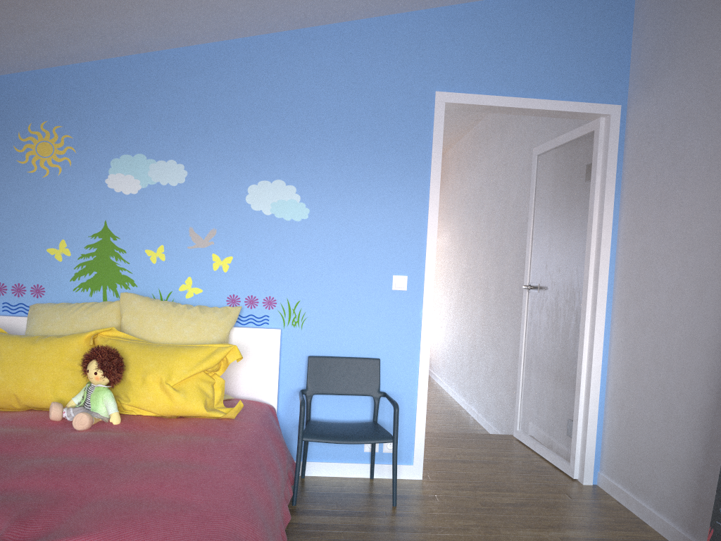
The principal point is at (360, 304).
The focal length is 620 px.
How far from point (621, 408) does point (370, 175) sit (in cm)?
184

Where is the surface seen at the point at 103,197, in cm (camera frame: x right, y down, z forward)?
(-135, -57, 329)

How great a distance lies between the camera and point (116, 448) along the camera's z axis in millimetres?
2202

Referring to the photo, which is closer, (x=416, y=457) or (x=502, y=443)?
(x=416, y=457)

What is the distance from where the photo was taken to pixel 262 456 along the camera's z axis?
251cm

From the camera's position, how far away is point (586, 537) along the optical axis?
9.21 feet

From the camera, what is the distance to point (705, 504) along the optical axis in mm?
2582

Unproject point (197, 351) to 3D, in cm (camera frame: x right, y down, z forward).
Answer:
(-72, 21, 276)

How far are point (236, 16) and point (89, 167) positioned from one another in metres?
1.09

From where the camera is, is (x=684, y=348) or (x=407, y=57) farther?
(x=407, y=57)

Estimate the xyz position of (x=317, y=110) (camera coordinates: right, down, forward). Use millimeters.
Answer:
(-228, -1036, 3333)

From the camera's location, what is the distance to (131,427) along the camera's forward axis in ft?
8.17

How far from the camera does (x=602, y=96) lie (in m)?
3.43

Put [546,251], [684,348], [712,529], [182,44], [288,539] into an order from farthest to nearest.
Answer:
[546,251] > [182,44] > [684,348] > [288,539] > [712,529]

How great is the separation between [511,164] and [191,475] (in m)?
4.39

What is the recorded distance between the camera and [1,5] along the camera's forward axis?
2.52 metres

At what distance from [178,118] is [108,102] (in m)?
0.37

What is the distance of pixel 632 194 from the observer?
3329mm

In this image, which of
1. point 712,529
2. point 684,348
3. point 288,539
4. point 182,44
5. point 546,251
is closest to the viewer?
point 712,529

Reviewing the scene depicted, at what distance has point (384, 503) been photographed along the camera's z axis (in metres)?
3.08

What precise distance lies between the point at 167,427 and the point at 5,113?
1961mm

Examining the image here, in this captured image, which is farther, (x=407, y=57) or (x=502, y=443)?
(x=502, y=443)

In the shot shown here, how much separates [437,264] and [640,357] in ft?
18.6
